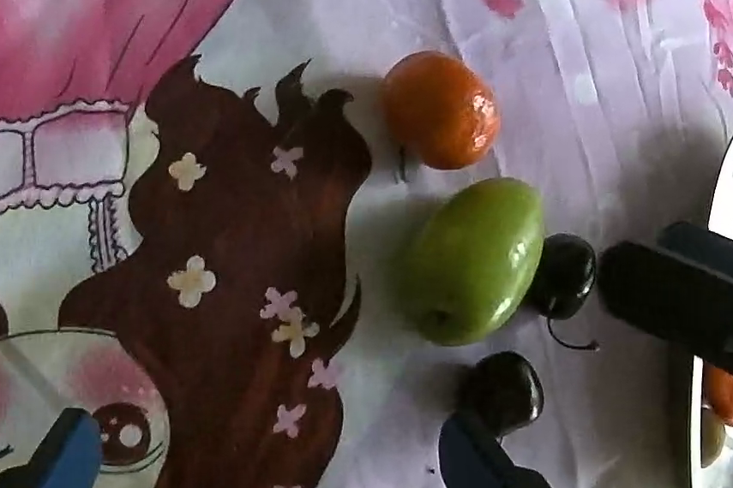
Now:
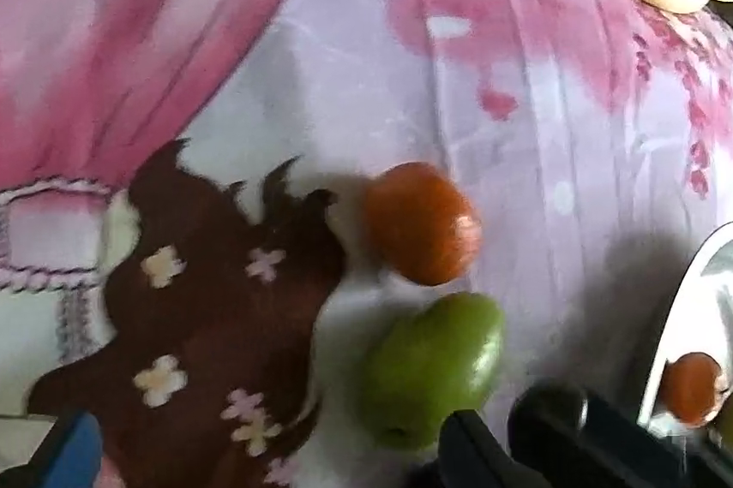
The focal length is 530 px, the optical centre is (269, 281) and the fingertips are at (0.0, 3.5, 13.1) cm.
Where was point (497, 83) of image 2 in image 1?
out of view
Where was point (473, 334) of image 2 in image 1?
[510, 219]
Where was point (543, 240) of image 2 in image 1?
[571, 129]
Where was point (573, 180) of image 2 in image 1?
[593, 73]
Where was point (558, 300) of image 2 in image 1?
[595, 189]
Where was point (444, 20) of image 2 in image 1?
out of view
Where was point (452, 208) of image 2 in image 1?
[464, 86]
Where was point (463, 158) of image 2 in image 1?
[475, 54]
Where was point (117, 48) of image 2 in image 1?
out of view
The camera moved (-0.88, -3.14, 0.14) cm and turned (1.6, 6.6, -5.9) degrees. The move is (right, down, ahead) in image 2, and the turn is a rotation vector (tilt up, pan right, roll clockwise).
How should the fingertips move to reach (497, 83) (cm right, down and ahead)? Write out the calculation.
Same point in image 1: out of view, so can't triangulate
Depth by eye ≈ 23.1 cm
Right of the camera ≈ 11.2 cm
Down from the camera ≈ -9.8 cm
From the fingertips = (right, down, depth) - fingertips = (11.2, -9.8, 23.1) - (0.0, 3.5, 13.1) = (11.2, -13.3, 10.0) cm
Would closing now pinch that exact spot? no
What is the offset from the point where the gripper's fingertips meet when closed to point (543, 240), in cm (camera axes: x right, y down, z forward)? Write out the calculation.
Same point in image 1: (571, 129)
Lens distortion: too large to triangulate
Depth by eye ≈ 23.7 cm
Right of the camera ≈ 13.6 cm
Down from the camera ≈ -2.0 cm
From the fingertips = (right, down, depth) - fingertips = (13.6, -2.0, 23.7) - (0.0, 3.5, 13.1) = (13.6, -5.5, 10.6) cm
Would closing now pinch that exact spot? no
